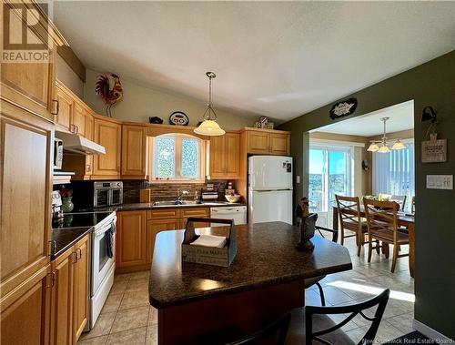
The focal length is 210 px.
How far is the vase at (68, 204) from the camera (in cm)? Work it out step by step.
Edge pixels: (68, 196), (68, 212)
Real size ≈ 18.7 cm
Size in the image = 212 - 196 = 16 px
Distance from the camera = focal length · real size / size in the image = 210 · 18.7 / 16 = 245.4 cm
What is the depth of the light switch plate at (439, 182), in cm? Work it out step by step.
Edge pixels: (425, 181), (453, 182)
Real size ≈ 23.2 cm
Size in the image = √((453 - 425)² + (182 - 181)²) = 28 px
Distance from the camera = focal length · real size / size in the image = 210 · 23.2 / 28 = 174.0 cm
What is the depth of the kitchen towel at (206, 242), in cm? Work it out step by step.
Edge pixels: (190, 242), (224, 245)
Real size ≈ 18.7 cm
Size in the image = √((224 - 190)² + (245 - 242)²) = 34 px
Distance from the camera = focal length · real size / size in the image = 210 · 18.7 / 34 = 115.5 cm
